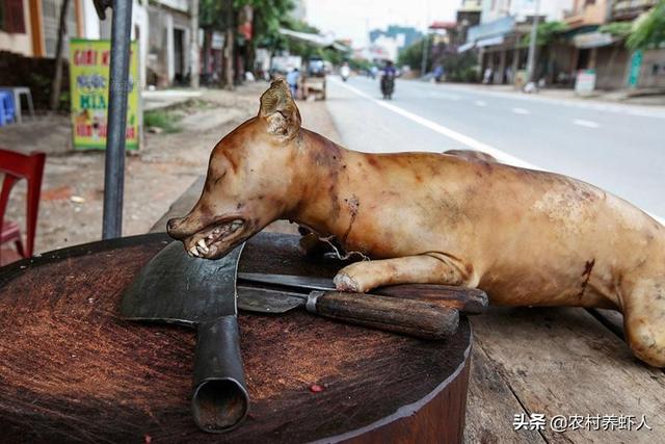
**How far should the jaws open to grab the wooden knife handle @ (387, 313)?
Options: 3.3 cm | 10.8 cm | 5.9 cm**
3.3 cm

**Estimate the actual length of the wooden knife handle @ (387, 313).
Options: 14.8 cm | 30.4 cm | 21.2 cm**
14.8 cm

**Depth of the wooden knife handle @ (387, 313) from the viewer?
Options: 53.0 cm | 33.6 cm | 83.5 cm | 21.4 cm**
83.5 cm

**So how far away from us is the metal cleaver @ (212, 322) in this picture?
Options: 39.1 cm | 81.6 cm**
81.6 cm

